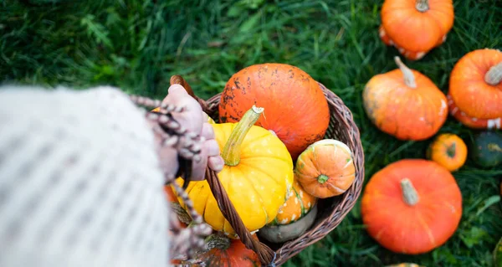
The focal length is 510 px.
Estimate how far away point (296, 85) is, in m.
0.815
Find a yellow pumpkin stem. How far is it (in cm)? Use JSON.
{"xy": [239, 136], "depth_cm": 68.2}
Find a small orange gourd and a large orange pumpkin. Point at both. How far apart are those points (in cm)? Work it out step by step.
Small orange gourd: at (412, 206), depth ≈ 92.6 cm
Large orange pumpkin: at (279, 103), depth ≈ 80.8 cm
Offset across the image ≈ 30.5 cm
Depth offset = 92.6 - 80.8 = 11.8 cm
Straight-line distance = √(offset across the image² + depth offset²) = √(30.5² + 11.8²) = 32.7 cm
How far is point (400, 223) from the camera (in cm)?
92.3
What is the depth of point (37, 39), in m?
1.160
